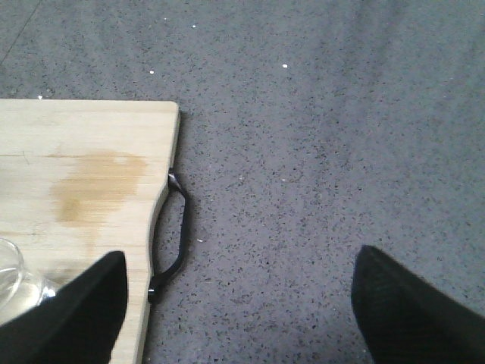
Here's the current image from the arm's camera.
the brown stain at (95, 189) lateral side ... left
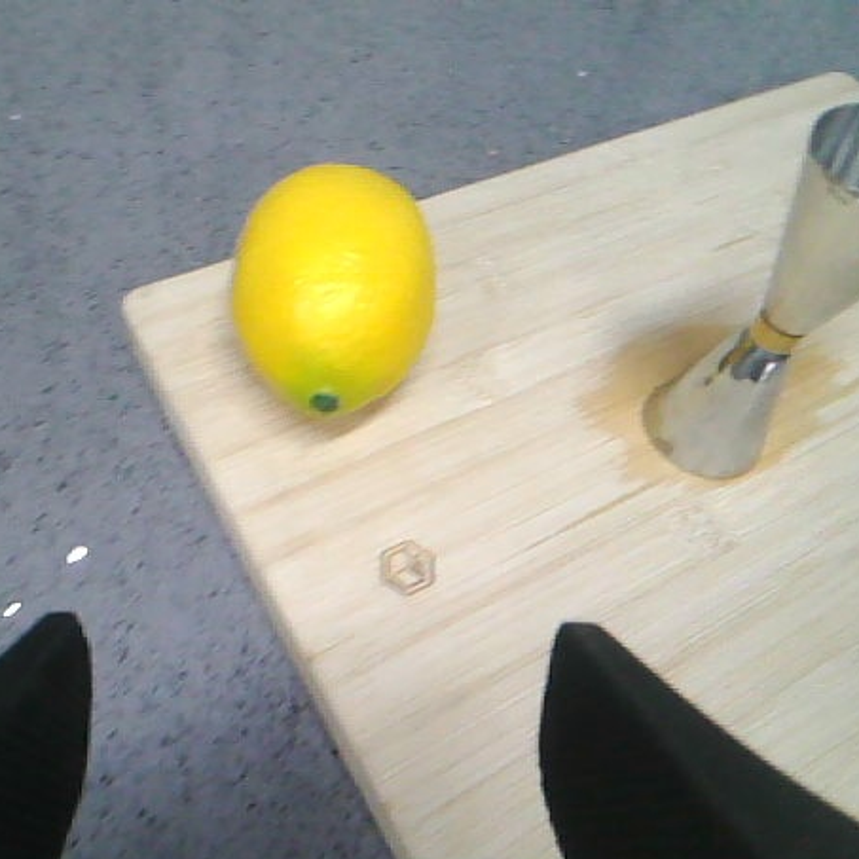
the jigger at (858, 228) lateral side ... right
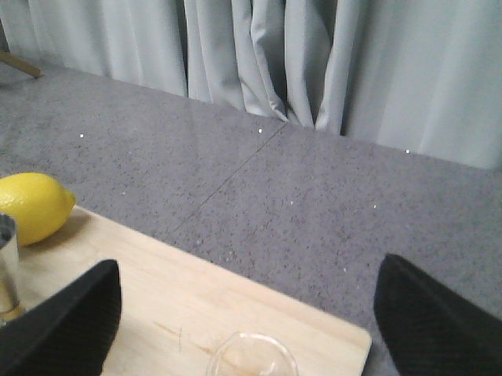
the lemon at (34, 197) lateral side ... left
